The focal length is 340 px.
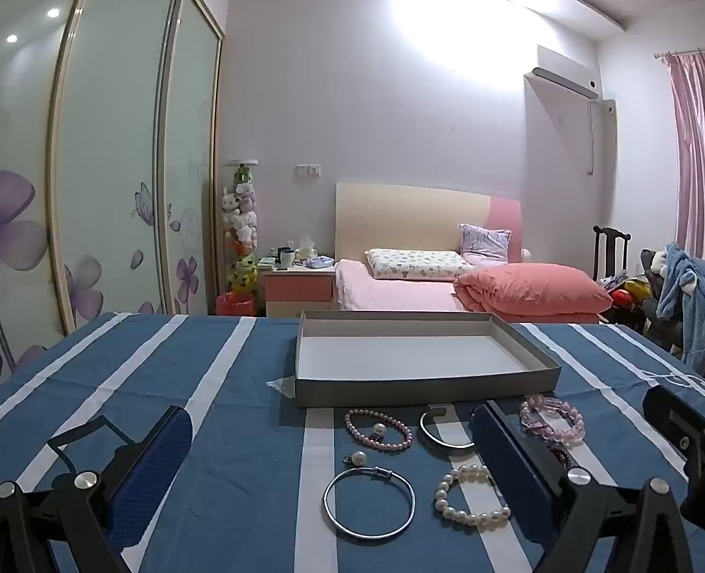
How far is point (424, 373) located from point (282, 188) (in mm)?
2107

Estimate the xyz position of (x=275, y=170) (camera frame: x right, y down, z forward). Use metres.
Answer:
(-0.531, -0.824, 2.231)

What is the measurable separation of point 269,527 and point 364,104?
98.03 inches

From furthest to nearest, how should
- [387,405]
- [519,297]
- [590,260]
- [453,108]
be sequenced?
1. [590,260]
2. [453,108]
3. [519,297]
4. [387,405]

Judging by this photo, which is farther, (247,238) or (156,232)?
(247,238)

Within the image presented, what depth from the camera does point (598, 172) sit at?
246.2 cm

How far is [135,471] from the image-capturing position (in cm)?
5.7

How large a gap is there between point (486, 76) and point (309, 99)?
4.698ft

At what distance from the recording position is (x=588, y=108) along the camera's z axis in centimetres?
230.0

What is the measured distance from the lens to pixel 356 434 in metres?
0.283

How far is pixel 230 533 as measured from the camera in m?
0.170

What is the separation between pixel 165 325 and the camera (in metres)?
0.499

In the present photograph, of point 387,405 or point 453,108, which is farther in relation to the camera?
point 453,108

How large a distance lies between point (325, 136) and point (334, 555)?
7.857 feet

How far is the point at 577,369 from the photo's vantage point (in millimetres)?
414

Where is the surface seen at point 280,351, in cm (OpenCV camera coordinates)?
(-9.8, 8.8, 44.4)

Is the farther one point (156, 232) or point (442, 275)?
point (442, 275)

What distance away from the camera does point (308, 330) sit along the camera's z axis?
0.500 metres

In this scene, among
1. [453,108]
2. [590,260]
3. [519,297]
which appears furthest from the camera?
[590,260]

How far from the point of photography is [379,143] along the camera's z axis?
226.0cm

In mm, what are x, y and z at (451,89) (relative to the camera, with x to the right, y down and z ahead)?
(770, -1519, 2193)

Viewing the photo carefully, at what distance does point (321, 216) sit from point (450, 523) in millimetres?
2274

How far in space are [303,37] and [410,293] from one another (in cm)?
201.2
